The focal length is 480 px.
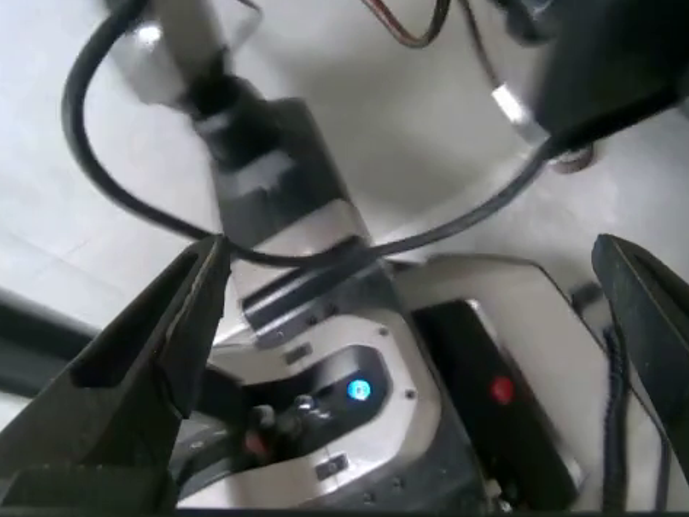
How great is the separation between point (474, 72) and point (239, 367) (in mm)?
589

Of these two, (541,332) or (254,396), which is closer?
(254,396)

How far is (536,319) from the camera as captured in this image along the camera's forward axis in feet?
2.065

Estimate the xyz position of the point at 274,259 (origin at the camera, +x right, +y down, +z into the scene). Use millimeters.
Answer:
(-72, 2, 508)

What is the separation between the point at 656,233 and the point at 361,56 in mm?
565

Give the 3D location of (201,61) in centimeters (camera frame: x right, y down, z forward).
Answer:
(-14.2, -19.7, 48.8)

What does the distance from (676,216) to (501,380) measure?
0.450 m

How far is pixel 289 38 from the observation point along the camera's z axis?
2.189 feet

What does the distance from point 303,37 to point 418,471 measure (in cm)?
57.1

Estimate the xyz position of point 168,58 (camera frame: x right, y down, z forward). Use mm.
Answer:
(-166, -189, 463)

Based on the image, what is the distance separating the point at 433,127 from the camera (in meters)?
0.834

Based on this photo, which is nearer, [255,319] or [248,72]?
[255,319]

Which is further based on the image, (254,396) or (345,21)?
(345,21)

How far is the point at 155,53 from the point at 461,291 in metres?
0.490

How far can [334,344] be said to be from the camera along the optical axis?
1.530ft

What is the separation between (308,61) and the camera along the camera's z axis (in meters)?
0.701

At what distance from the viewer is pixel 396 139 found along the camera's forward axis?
2.778 ft

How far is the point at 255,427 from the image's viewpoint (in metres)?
0.428

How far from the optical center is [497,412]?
58.4 cm

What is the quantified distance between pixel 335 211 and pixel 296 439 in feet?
0.761

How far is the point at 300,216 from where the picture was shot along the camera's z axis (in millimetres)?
525
